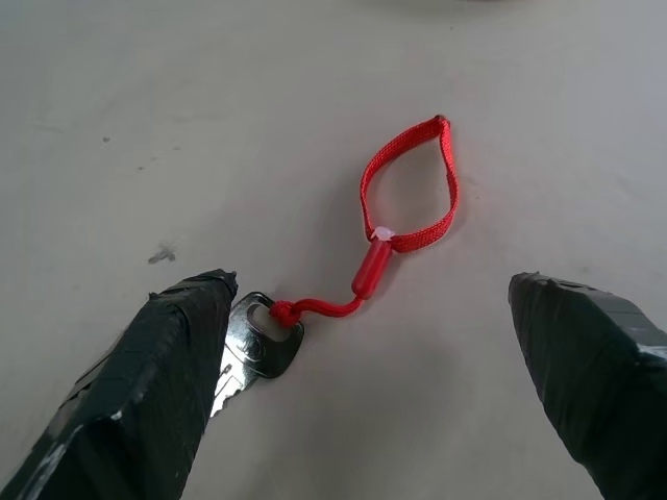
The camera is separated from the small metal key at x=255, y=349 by 11.4 cm.
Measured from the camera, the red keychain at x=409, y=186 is 12.7 cm away.
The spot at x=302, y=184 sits 13.0 cm from the camera.
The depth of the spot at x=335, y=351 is 11.2 cm.
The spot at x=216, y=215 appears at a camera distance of 13.0 cm.
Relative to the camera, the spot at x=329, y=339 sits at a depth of 11.3 cm.
